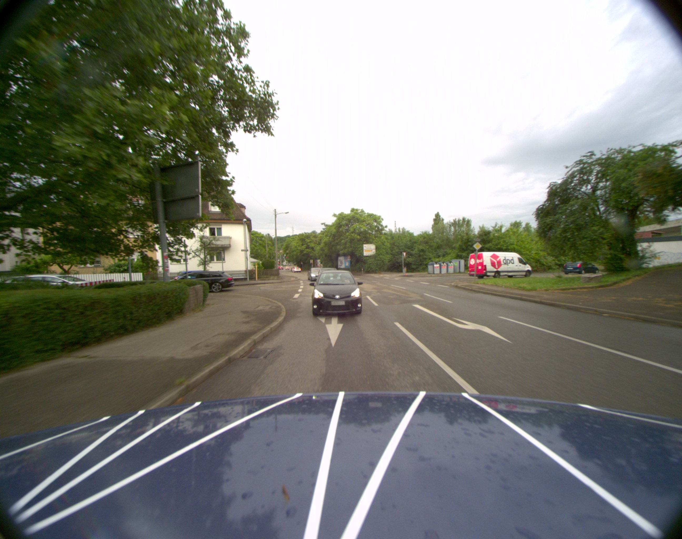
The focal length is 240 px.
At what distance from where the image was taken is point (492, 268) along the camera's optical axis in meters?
22.4

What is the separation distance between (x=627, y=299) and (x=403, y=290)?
989 cm

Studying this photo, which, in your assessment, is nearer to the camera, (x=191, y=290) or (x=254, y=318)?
(x=254, y=318)

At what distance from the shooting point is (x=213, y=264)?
2683 centimetres

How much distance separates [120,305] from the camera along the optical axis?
486 centimetres

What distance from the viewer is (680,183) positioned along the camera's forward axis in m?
6.02

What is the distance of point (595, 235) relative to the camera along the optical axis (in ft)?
40.5

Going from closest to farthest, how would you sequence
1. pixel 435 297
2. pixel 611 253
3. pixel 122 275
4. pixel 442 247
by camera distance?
pixel 435 297 → pixel 611 253 → pixel 122 275 → pixel 442 247

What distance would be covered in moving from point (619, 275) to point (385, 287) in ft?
43.4

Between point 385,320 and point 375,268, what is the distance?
101ft

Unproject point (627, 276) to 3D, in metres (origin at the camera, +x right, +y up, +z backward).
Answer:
(14.70, -0.22, -12.33)

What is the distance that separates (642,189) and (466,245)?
33352 millimetres

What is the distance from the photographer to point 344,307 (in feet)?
24.1

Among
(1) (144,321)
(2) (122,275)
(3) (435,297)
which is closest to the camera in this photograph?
(1) (144,321)

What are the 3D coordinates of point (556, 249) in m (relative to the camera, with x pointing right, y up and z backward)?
(13.16, 1.40, -14.72)

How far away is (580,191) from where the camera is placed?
1402 cm

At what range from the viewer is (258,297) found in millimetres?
13977

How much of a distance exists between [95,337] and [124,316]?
0.59m

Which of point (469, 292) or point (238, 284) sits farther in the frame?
point (238, 284)

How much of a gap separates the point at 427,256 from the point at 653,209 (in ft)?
112

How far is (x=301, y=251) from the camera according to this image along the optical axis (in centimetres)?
7806

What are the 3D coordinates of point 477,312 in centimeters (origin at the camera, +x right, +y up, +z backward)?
(498, -146, -880)

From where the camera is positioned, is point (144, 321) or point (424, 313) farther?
point (424, 313)
